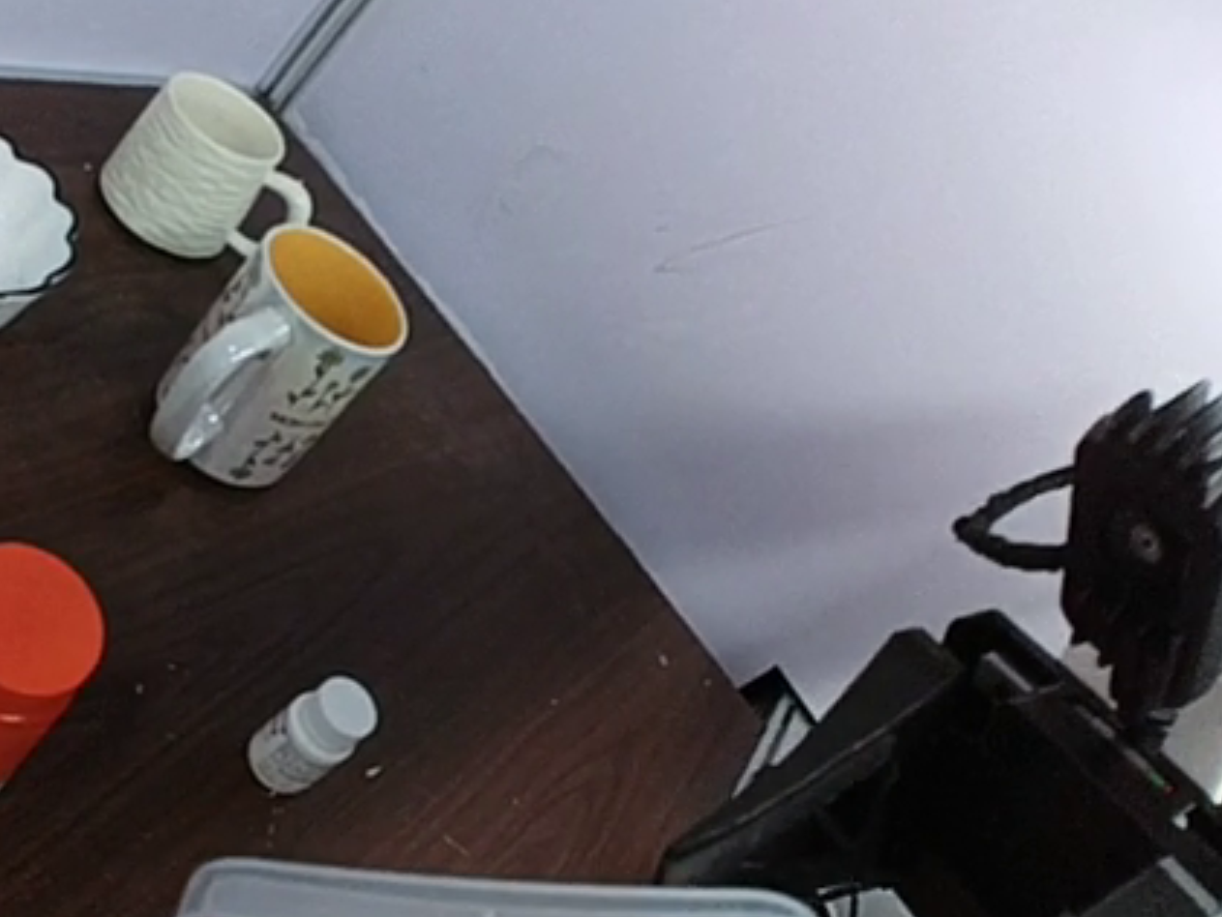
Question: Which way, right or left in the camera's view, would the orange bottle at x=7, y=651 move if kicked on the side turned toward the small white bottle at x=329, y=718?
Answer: Left

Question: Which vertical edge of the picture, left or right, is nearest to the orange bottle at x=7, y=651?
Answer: Left

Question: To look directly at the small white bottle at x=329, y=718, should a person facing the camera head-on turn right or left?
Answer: Right

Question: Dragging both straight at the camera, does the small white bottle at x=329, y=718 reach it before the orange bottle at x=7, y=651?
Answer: No

